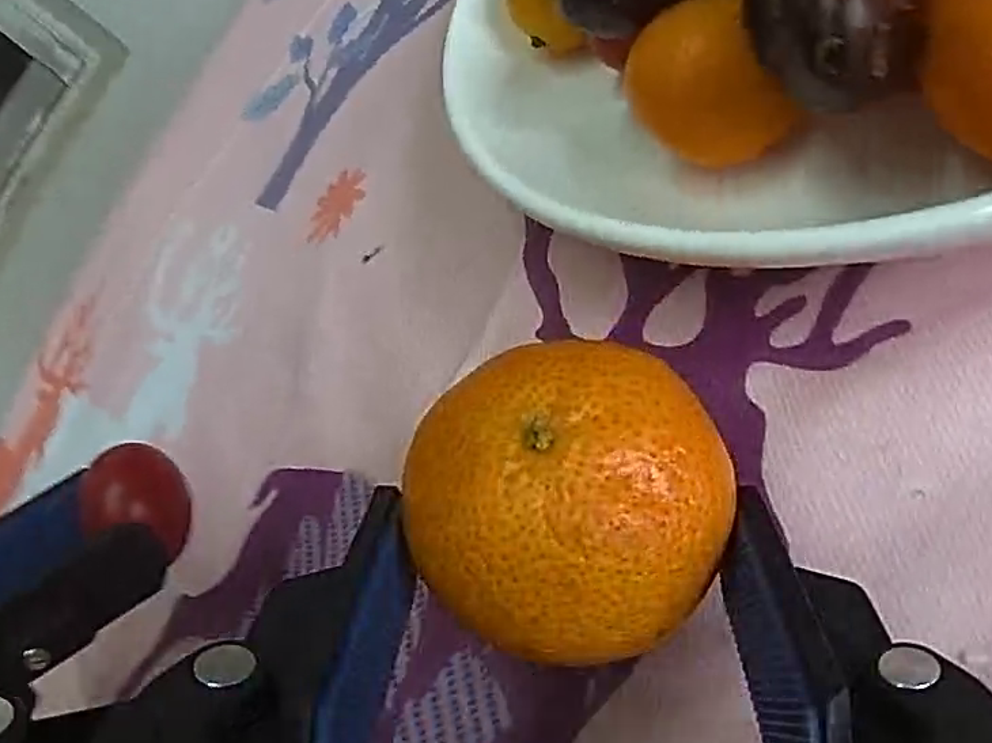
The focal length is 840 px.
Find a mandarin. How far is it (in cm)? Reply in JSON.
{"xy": [568, 501], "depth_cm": 10.4}
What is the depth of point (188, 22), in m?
1.268
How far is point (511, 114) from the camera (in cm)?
20.6
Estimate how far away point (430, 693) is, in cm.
16.4
